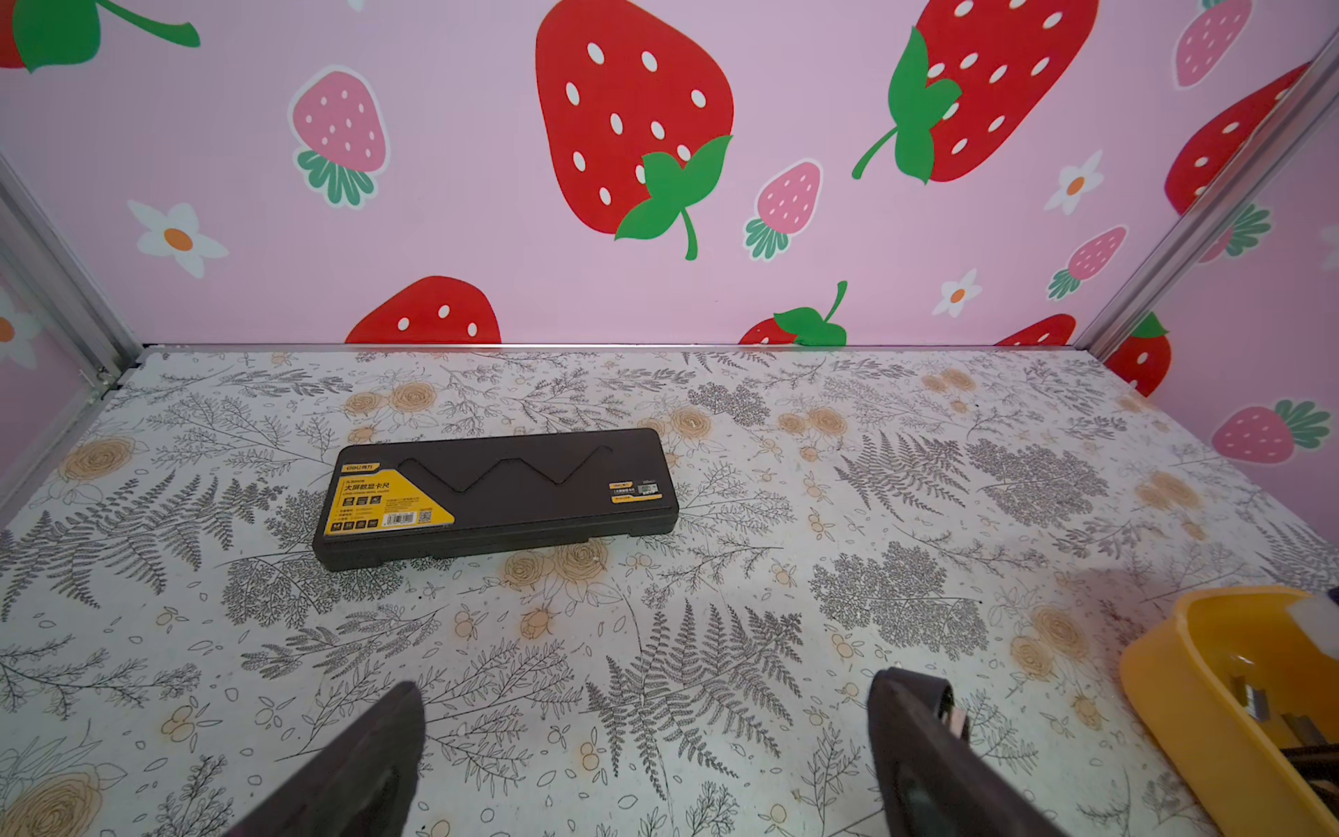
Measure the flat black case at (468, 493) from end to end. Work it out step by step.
True size ≈ 24.5 cm
Endpoints: (321, 511), (668, 470)
Apparent size = √((668 - 321)² + (511 - 470)²) = 349 px
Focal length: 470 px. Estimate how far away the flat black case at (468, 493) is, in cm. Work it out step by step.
Depth = focal length × true size / apparent size = 470 × 24.5 / 349 = 33.0 cm
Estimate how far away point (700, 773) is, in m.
0.266
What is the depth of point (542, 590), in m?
0.326
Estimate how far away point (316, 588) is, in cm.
30.8
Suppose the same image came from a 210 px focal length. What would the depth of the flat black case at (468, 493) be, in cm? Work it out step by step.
Depth = focal length × true size / apparent size = 210 × 24.5 / 349 = 14.7 cm
